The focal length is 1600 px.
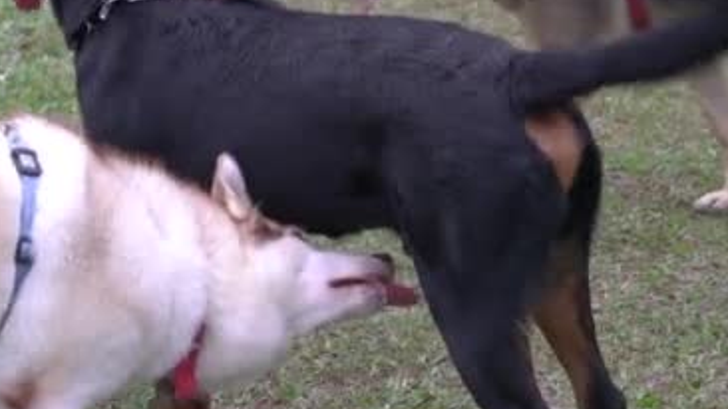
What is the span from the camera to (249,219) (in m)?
3.47

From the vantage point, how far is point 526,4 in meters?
5.42

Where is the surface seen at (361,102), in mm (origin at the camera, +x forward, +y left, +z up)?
(3437, 7, 219)

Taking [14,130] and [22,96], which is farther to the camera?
[22,96]

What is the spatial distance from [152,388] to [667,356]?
1.49 metres

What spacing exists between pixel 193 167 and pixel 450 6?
4.97 meters

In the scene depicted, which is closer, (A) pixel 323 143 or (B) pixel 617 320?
(A) pixel 323 143

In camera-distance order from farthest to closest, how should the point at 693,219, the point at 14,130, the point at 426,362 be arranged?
the point at 693,219 → the point at 426,362 → the point at 14,130

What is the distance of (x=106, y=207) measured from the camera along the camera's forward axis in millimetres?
3252

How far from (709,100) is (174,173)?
2.67 meters

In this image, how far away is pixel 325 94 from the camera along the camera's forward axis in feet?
11.5

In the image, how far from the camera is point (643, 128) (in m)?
6.54

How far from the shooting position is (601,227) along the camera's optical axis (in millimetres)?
5576

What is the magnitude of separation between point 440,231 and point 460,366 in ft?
0.96

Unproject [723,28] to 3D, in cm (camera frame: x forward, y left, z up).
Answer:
(314, -70, 34)

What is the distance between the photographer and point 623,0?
17.5 ft

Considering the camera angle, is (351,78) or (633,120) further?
(633,120)

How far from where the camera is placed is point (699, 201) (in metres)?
5.81

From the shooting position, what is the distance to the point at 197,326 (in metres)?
3.38

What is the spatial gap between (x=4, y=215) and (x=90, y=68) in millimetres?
992

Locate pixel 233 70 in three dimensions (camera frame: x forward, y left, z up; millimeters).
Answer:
(3717, 302, 311)

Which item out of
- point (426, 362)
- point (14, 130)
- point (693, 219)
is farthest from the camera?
point (693, 219)

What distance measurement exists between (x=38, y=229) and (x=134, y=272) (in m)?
0.22
